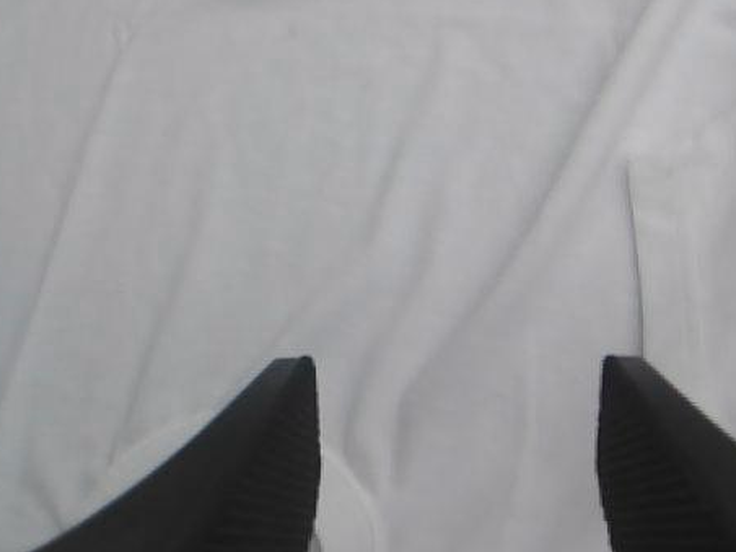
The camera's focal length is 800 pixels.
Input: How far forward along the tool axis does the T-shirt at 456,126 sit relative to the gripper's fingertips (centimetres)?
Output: 22.9
